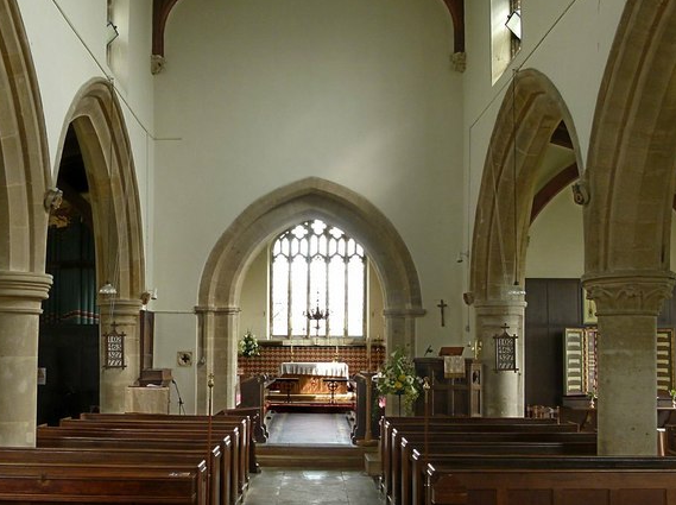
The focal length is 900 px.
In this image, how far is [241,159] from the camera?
44.0 feet

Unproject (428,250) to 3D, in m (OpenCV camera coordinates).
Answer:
(1.34, -0.04, 13.40)

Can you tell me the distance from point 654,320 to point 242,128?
780 cm

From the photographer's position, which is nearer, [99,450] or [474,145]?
[99,450]

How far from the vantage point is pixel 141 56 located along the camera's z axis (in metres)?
12.5

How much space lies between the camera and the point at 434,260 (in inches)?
528

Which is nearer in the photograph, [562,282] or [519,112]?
[519,112]

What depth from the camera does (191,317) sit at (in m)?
13.3

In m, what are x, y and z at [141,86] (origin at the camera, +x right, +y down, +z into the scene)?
(-2.75, -2.33, 12.52)

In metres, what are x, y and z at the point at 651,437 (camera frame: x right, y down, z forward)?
(2.47, 1.46, 7.14)

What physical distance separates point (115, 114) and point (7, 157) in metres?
3.59

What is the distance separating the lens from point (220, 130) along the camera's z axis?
13.4 metres

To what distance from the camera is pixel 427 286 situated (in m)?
13.4

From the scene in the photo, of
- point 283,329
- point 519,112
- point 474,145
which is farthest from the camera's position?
point 283,329

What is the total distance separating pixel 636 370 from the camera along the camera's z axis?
7.12 meters

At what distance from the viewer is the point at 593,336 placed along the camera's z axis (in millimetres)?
14119

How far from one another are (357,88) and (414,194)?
1817 millimetres

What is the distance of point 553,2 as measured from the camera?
8.88 meters

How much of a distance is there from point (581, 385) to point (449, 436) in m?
6.93

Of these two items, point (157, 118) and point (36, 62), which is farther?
point (157, 118)

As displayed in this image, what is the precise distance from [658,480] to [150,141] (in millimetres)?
9439

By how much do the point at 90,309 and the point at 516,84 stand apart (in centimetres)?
817

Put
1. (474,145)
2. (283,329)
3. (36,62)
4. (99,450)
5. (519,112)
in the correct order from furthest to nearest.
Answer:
1. (283,329)
2. (474,145)
3. (519,112)
4. (36,62)
5. (99,450)
